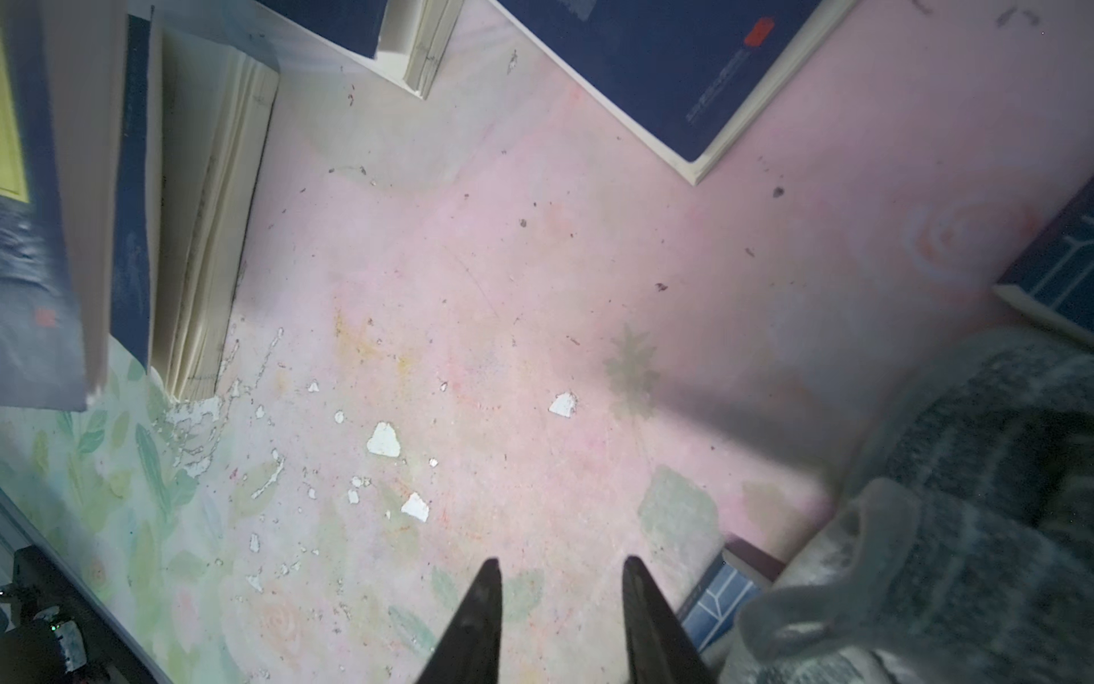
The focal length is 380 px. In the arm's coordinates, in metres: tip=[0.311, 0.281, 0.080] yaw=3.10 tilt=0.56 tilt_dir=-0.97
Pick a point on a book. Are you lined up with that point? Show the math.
Book: pixel (685, 67)
Where the gripper would land: (605, 476)
Error right in the image ≈ 0.028 m
Error up in the image ≈ 0.137 m
Image right, in the arm's axes = (cos(yaw), sin(yaw)) = (cos(3.10), sin(3.10)) = (-0.999, 0.042)
Image up, in the arm's axes = (-sin(yaw), cos(yaw)) = (-0.042, -0.999)
Move = error right × image right + error up × image up = 0.028 × (-0.999, 0.042) + 0.137 × (-0.042, -0.999) = (-0.034, -0.136) m
Target = tip + move = (0.311, 0.281) + (-0.034, -0.136) = (0.277, 0.145) m
Length of the move = √((-0.034)² + (-0.136)²) = 0.140 m
Lined up (within 0.02 m)? 0.140 ≥ 0.02, so no
